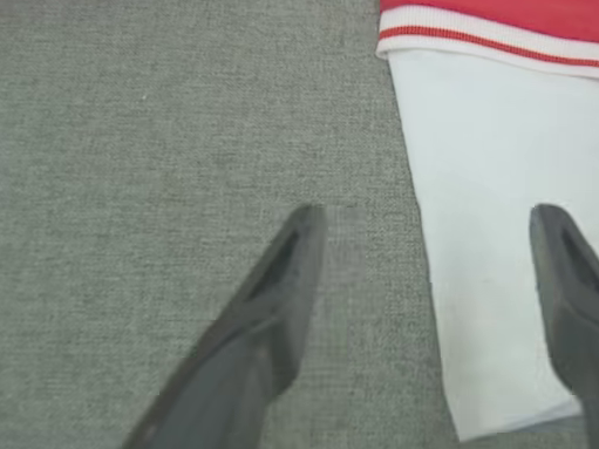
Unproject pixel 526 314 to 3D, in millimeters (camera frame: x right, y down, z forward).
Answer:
(57, 24, 141)

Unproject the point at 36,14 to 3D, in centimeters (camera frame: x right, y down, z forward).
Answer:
(-8.3, -6.8, 19.6)

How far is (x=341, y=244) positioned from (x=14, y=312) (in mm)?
80

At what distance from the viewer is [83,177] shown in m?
0.168

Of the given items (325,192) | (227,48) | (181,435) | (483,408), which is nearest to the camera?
(181,435)

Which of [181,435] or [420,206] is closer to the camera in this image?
[181,435]

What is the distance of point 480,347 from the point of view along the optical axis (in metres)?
0.141

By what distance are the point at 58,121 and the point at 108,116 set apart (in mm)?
14

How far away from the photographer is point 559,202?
0.496 ft

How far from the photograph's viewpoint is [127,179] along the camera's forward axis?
0.167 m

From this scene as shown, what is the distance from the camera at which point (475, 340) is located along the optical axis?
14.1 centimetres

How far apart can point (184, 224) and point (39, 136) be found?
0.051 m

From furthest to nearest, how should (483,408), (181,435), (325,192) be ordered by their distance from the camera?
(325,192) > (483,408) > (181,435)

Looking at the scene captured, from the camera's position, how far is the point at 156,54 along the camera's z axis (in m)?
0.185

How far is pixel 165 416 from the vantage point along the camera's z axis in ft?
0.237

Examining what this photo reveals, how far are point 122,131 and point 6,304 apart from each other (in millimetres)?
52

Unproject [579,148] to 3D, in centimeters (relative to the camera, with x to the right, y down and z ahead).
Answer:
(8.3, -2.2, 15.7)

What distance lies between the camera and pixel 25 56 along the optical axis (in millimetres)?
188

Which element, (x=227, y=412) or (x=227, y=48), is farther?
(x=227, y=48)

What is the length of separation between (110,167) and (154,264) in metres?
0.032

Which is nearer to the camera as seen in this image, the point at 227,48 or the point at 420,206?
the point at 420,206

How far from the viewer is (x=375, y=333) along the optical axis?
14.5 centimetres

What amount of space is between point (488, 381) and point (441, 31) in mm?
106
